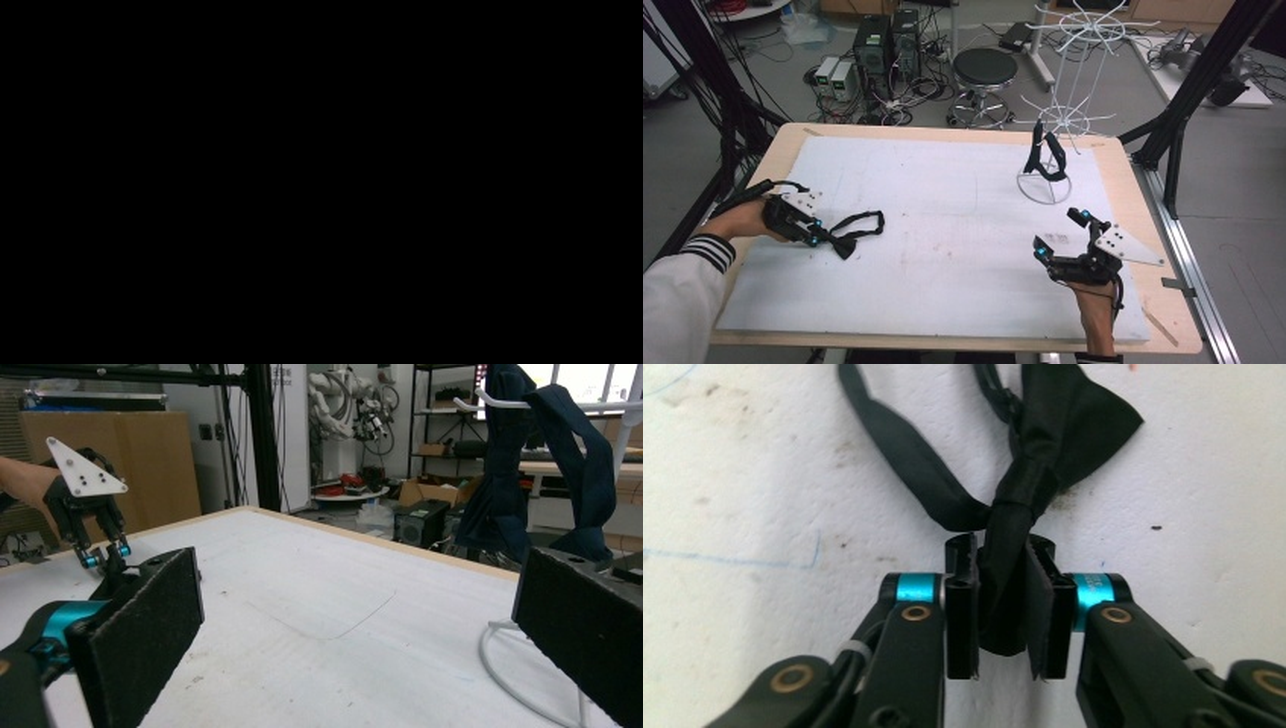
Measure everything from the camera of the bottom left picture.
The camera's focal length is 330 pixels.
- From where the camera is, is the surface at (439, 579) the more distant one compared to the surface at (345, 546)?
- No
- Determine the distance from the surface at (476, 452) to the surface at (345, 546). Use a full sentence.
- The distance from the surface at (476, 452) to the surface at (345, 546) is 264 cm.
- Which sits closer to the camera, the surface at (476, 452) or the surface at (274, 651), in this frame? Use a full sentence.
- Between the surface at (476, 452) and the surface at (274, 651), the one closer to the camera is the surface at (274, 651).
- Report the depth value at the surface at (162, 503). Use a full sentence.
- The surface at (162, 503) lies at roughly 192 cm from the camera.
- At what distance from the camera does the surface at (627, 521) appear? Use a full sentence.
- Along the camera's viewing axis, the surface at (627, 521) is 150 cm out.
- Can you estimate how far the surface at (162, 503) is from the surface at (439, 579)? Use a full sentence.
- distance from the surface at (439, 579) to the surface at (162, 503) is roughly 187 cm
